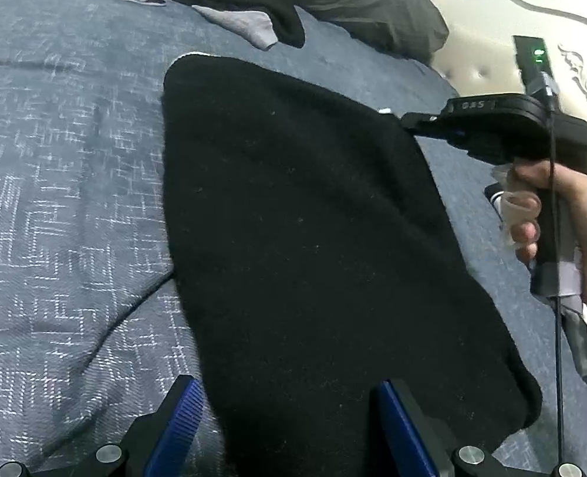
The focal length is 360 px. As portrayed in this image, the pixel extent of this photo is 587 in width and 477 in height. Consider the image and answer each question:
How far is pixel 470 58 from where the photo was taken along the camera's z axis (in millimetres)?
958

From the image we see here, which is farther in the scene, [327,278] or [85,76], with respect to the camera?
[85,76]

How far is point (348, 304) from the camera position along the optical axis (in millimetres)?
171

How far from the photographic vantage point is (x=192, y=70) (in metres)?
0.243

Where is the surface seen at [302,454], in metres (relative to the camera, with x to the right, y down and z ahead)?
(0.004, 0.079, 0.115)

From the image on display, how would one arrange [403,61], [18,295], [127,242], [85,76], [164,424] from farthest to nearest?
[403,61] → [85,76] → [127,242] → [18,295] → [164,424]

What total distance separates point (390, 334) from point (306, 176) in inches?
4.08

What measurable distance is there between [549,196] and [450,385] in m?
0.151

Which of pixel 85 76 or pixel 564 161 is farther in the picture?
pixel 85 76

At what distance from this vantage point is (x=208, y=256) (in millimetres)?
171

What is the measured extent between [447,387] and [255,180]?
15.3 centimetres

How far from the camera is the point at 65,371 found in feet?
0.379

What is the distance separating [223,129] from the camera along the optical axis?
0.216 metres

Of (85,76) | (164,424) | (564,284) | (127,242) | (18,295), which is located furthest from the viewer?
(85,76)

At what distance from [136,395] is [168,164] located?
0.131 metres

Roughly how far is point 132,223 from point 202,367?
0.083 m

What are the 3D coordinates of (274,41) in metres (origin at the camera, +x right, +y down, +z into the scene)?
(-0.027, -0.296, 0.481)

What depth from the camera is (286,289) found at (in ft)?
0.545

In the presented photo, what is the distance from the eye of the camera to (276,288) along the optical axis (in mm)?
165

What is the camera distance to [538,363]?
1.106 feet

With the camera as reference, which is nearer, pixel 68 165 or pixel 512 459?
pixel 68 165

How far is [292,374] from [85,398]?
8.6cm

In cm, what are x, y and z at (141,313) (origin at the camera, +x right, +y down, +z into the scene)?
(-7.2, 3.4, 15.6)
